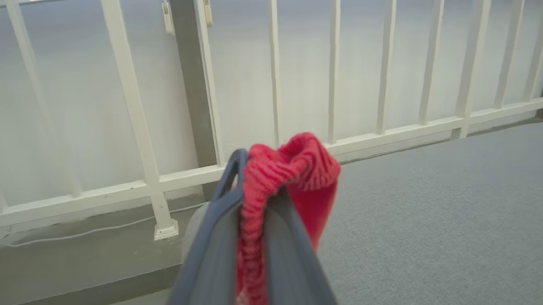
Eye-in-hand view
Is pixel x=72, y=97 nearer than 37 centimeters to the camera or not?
no
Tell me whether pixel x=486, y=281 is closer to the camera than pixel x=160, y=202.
yes
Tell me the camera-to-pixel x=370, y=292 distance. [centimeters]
29.3
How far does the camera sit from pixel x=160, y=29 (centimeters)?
80.2
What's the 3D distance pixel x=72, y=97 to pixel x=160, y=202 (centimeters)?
45.2
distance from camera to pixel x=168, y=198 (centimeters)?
97.1
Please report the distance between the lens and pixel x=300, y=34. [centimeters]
94.2
